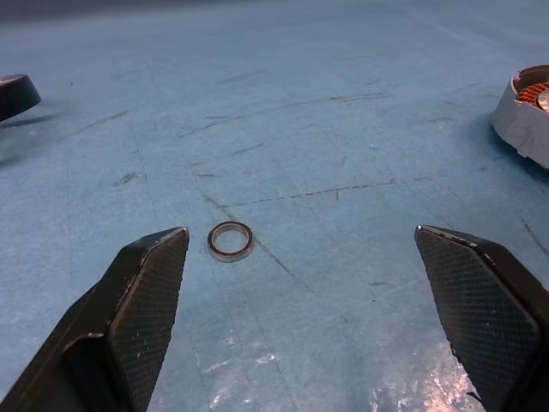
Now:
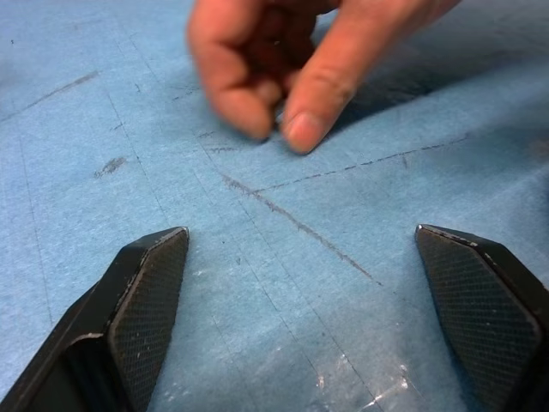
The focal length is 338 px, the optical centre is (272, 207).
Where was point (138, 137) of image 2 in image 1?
[148, 161]
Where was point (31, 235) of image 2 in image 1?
[65, 220]
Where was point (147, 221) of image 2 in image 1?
[144, 218]
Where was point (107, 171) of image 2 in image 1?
[122, 182]
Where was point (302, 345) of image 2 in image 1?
[229, 306]
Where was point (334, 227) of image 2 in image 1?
[272, 235]
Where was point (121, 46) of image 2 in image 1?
[149, 93]
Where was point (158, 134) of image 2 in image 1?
[163, 160]
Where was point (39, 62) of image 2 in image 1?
[87, 100]
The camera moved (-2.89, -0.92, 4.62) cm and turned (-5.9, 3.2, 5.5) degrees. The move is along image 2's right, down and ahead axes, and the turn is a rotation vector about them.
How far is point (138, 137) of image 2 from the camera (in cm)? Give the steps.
Match in image 1: (148, 161)
Lens distortion: small
With the camera's turn undone = (148, 161) rotated by (5.9, -3.2, -5.5) degrees = (118, 137)
Shift in x = 118 - 138 = -20 px
Pixels from centre = 118 - 272 = -154 px
Depth = (focal length * move right - pixels from centre * move ahead) / shift = (338 * (-2.89) - (-154) * 4.62) / (-20) = (-976.82 - (-711.48)) / (-20) = -265.34 / (-20) = 13.3 cm
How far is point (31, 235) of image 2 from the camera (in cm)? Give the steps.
Match in image 1: (65, 220)
Lens distortion: small
With the camera's turn undone = (65, 220) rotated by (5.9, -3.2, -5.5) degrees = (39, 206)
Shift in y = 206 - 235 = -29 px
Pixels from centre = 206 - 207 = -1 px
Depth = (focal length * move down - pixels from centre * move ahead) / shift = (338 * (-0.92) - (-1) * 4.62) / (-29) = (-310.96 - (-4.62)) / (-29) = -306.34 / (-29) = 10.6 cm
